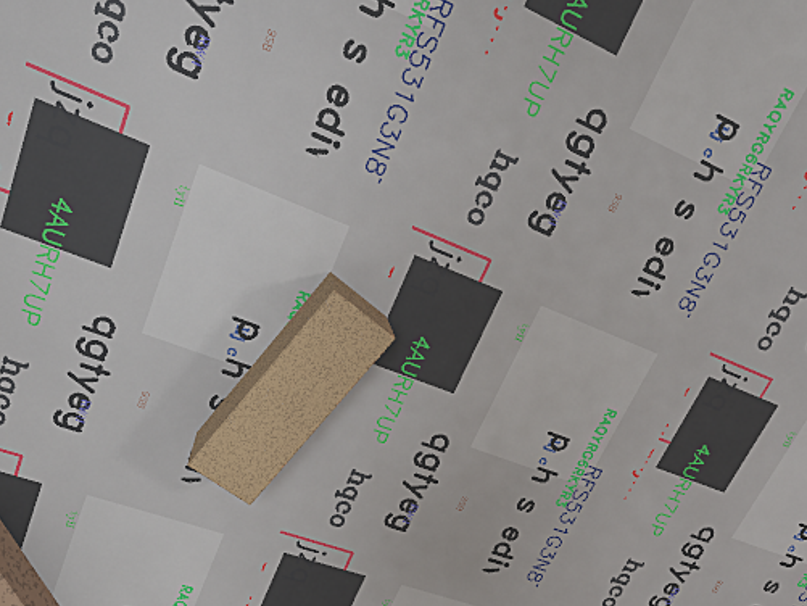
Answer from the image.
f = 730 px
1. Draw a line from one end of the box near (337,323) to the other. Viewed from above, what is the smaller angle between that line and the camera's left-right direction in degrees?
approximately 49 deg
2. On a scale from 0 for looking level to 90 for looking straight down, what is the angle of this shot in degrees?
approximately 73 deg
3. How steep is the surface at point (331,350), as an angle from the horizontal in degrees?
approximately 0 deg
